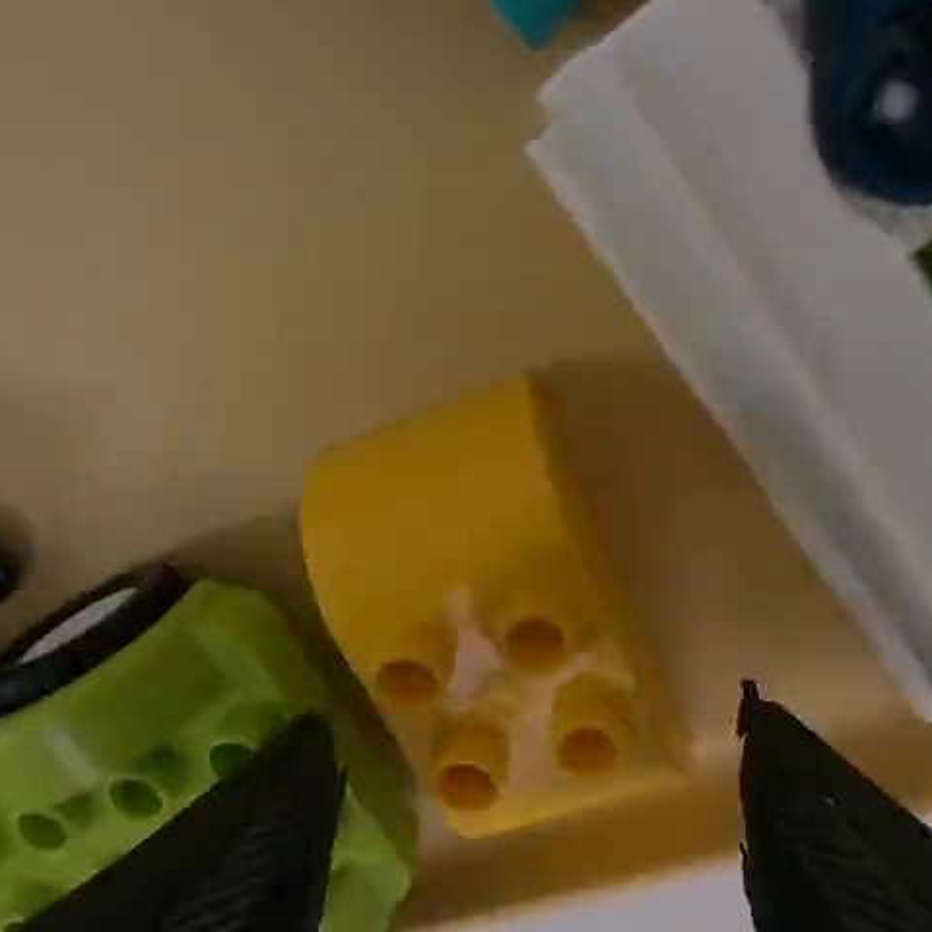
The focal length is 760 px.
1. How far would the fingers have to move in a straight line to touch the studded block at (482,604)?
Around 2.1 cm, I'd say.
